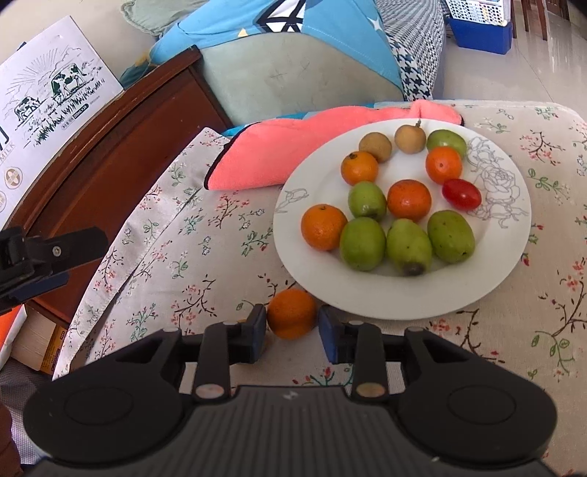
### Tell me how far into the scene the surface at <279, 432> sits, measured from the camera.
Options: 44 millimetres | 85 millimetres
44 millimetres

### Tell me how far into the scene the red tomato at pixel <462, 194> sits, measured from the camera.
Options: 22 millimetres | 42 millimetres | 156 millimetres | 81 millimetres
156 millimetres

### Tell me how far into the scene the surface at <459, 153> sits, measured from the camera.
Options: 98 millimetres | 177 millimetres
177 millimetres

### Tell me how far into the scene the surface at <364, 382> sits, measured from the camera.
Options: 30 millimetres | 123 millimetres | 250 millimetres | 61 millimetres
61 millimetres

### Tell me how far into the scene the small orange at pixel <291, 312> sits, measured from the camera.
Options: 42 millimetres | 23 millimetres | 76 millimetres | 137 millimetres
137 millimetres

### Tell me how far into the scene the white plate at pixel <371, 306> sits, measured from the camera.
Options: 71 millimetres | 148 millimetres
148 millimetres

